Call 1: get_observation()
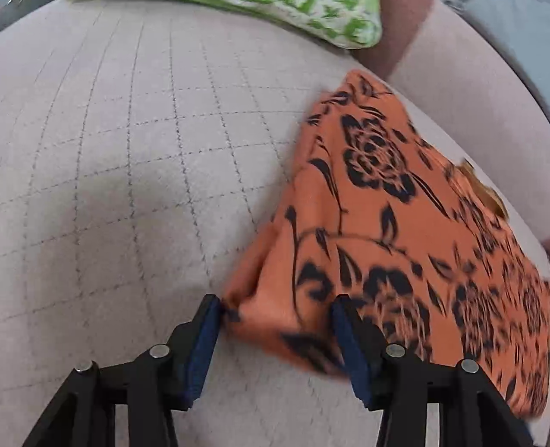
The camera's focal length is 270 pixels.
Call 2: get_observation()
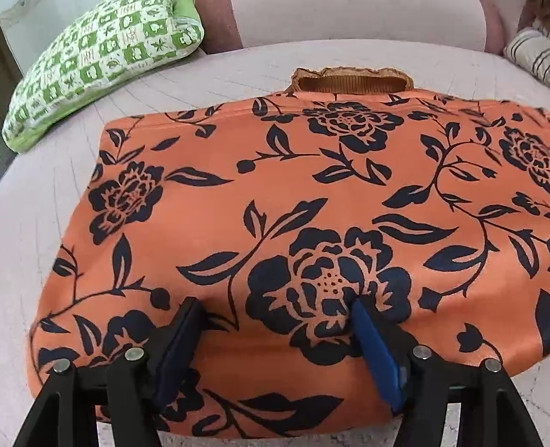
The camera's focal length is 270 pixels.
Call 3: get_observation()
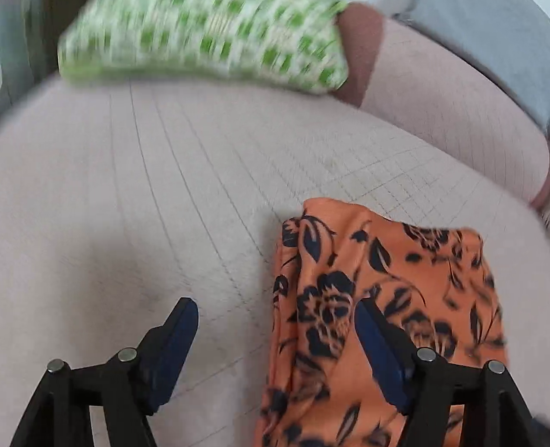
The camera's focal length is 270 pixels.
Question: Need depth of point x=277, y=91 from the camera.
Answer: It's about 0.470 m away.

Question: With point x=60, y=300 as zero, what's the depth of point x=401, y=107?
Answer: Roughly 0.287 m farther from the camera.

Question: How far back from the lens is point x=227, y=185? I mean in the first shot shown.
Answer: Around 0.153 m.

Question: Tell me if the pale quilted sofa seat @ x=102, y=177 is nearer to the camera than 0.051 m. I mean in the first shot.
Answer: No.

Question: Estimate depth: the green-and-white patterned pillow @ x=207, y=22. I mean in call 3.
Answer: 0.303 m, roughly.

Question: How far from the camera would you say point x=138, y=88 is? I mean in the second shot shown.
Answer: 0.397 m or so.

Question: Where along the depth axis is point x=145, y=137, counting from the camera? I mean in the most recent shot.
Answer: That's 0.316 m.

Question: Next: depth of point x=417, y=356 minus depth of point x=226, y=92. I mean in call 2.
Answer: Around -0.256 m, I think.

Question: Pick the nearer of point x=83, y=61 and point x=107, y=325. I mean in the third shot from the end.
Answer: That's point x=107, y=325.

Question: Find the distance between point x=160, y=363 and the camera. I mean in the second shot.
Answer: About 0.072 m.

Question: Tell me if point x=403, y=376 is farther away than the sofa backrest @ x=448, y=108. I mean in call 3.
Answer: No.

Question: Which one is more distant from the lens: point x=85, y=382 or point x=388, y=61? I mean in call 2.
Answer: Point x=388, y=61 is deeper.

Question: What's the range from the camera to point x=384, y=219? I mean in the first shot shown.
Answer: About 0.163 m.

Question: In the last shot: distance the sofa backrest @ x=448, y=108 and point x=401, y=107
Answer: About 0.115 m apart.

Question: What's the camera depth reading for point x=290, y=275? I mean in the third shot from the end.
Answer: Somewhere near 0.113 m.

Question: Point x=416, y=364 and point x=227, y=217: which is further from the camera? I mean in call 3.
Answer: point x=227, y=217

